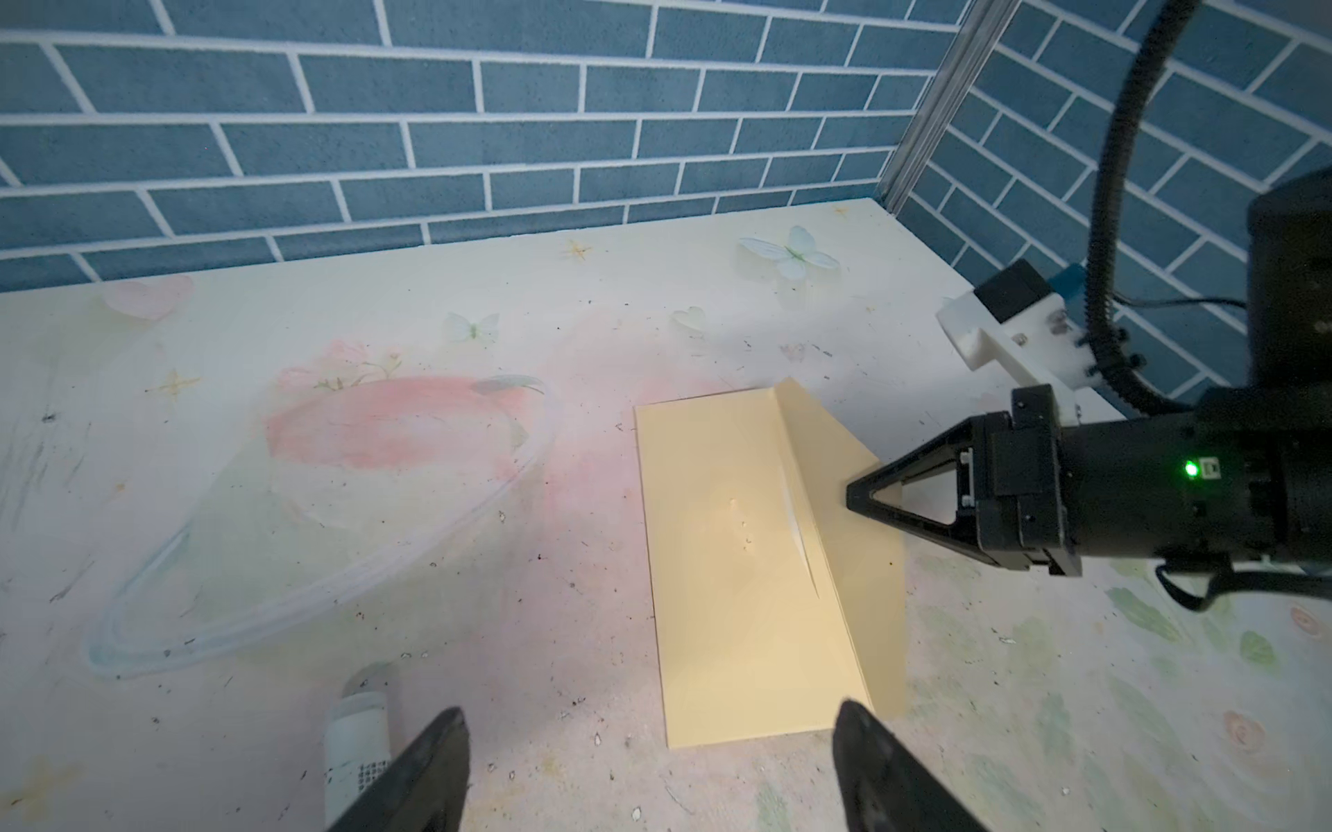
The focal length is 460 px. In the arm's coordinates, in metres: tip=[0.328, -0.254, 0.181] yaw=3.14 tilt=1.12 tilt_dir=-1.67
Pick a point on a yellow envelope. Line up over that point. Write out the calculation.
Yellow envelope: at (727, 576)
Going straight down, the gripper lands at: (573, 790)
Offset right in the picture ≈ 0.089 m
Offset up in the picture ≈ 0.107 m
Picture right, in the arm's axes = (cos(yaw), sin(yaw)) = (cos(3.14), sin(3.14)) = (-1.000, 0.002)
Picture up, in the arm's axes = (-sin(yaw), cos(yaw)) = (-0.002, -1.000)
Move = offset right * picture right + offset up * picture up = 0.089 * (-1.000, 0.002) + 0.107 * (-0.002, -1.000) = (-0.089, -0.107) m
New position = tip + move = (0.328, -0.254) + (-0.089, -0.107) = (0.239, -0.361) m
Length of the move = sqrt((-0.089)^2 + (-0.107)^2) = 0.139 m
Already lined up (within 0.02 m)? 0.139 >= 0.02, so no
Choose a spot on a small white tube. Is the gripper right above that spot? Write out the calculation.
Small white tube: at (356, 733)
Going straight down, the gripper lands at: (573, 790)
Offset right in the picture ≈ -0.101 m
Offset up in the picture ≈ 0.019 m
Picture right, in the arm's axes = (cos(yaw), sin(yaw)) = (cos(3.14), sin(3.14)) = (-1.000, 0.002)
Picture up, in the arm's axes = (-sin(yaw), cos(yaw)) = (-0.002, -1.000)
Move = offset right * picture right + offset up * picture up = -0.101 * (-1.000, 0.002) + 0.019 * (-0.002, -1.000) = (0.101, -0.019) m
New position = tip + move = (0.328, -0.254) + (0.101, -0.019) = (0.429, -0.273) m
Length of the move = sqrt(0.101^2 + (-0.019)^2) = 0.103 m
Lined up (within 0.02 m)? 0.103 >= 0.02, so no
